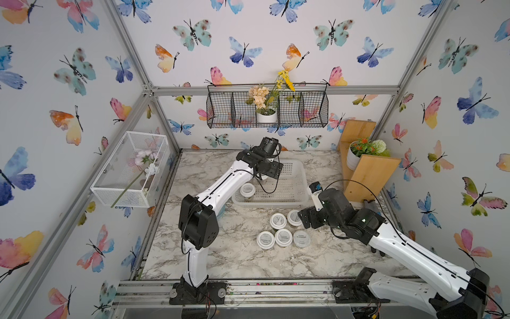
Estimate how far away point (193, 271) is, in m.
0.595
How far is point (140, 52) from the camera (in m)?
0.848
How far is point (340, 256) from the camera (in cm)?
84.7
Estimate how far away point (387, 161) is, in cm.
79.9
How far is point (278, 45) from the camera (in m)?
0.835
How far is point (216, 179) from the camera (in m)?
1.096
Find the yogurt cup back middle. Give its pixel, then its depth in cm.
(277, 221), 87.1 cm
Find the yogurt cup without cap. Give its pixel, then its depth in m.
(301, 238), 0.838 m
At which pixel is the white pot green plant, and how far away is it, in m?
(356, 148), 0.943 m
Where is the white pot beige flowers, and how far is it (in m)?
(265, 99), 0.841 m
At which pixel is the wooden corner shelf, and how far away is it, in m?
(371, 175), 0.858 m
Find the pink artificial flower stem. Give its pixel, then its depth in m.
(146, 161), 0.766 m
